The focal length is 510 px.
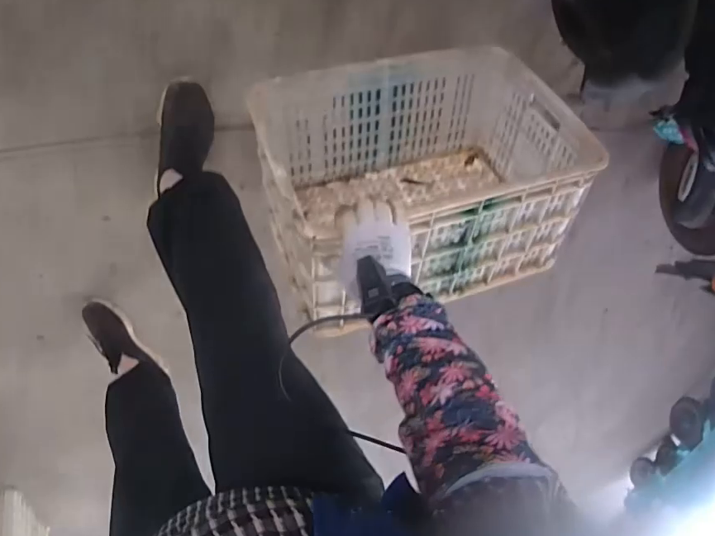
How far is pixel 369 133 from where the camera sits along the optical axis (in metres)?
0.98

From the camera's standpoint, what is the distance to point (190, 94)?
2.666ft

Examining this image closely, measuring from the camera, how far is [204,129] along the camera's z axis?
856 mm

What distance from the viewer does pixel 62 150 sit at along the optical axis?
31.39 inches

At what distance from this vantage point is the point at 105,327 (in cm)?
105.3

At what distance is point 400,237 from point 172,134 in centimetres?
47.3

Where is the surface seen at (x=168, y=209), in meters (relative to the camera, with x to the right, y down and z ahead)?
(-0.304, -0.095, 0.781)

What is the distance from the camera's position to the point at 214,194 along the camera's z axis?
0.78m

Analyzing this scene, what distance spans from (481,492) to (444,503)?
0.02 metres

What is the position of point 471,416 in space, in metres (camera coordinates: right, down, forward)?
(0.092, 0.112, 0.376)

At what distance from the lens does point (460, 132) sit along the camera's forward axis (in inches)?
42.35

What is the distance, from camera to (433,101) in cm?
98.6

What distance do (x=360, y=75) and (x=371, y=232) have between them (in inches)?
15.65

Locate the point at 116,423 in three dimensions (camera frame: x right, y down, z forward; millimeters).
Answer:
(-424, 289, 817)

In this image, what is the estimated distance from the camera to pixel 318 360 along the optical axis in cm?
152.8
